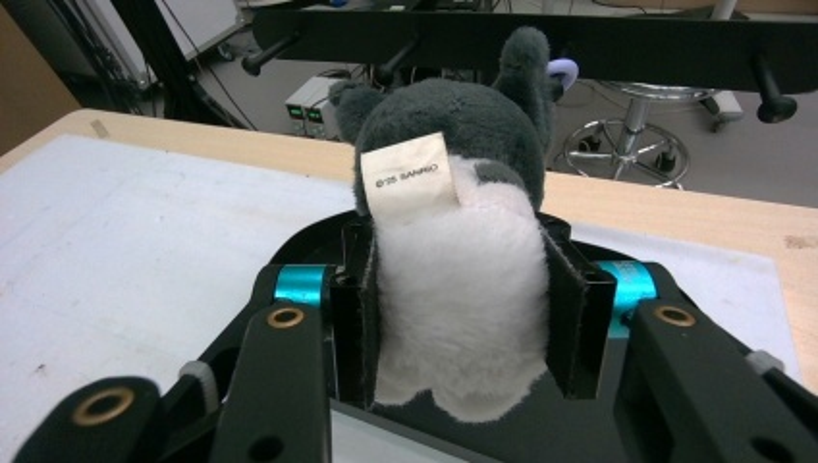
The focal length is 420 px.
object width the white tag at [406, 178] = 0.8 inches
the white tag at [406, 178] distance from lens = 3.7 inches
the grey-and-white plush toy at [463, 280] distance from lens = 3.4 inches
